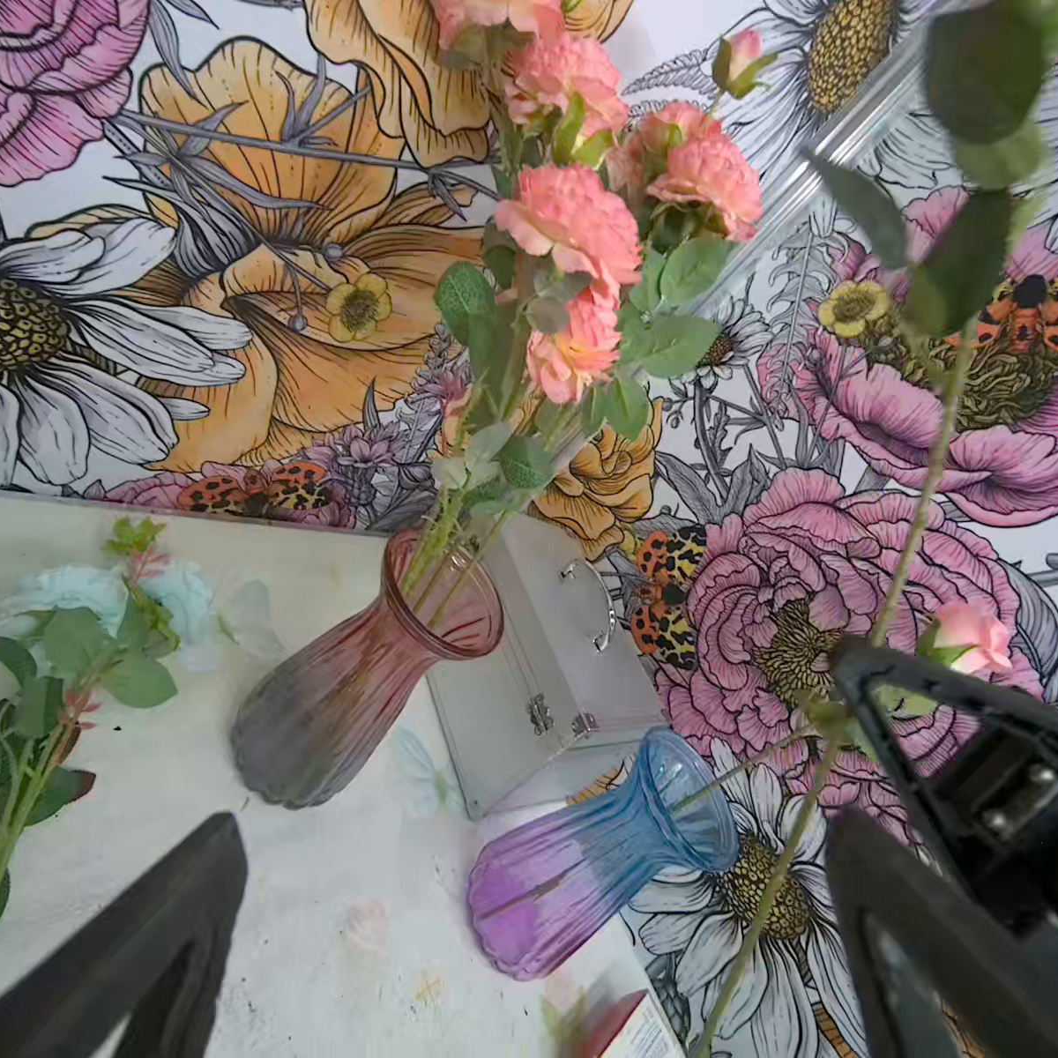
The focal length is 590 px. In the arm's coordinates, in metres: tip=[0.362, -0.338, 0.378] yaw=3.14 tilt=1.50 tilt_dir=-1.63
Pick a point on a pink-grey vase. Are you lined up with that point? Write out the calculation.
Pink-grey vase: at (317, 714)
Going straight down, the gripper lands: below the image
Error right in the image ~ 0.045 m
Error up in the image ~ 0.229 m
Image right, in the arm's axes = (cos(yaw), sin(yaw)) = (cos(3.14), sin(3.14)) = (-1.000, 0.002)
Image up, in the arm's axes = (-sin(yaw), cos(yaw)) = (-0.002, -1.000)
Move = error right * image right + error up * image up = 0.045 * (-1.000, 0.002) + 0.229 * (-0.002, -1.000) = (-0.045, -0.229) m
New position = tip + move = (0.362, -0.338) + (-0.045, -0.229) = (0.317, -0.567) m
Length of the move = sqrt((-0.045)**2 + (-0.229)**2) = 0.233 m
Lined up (within 0.02 m)? 0.233 >= 0.02, so no
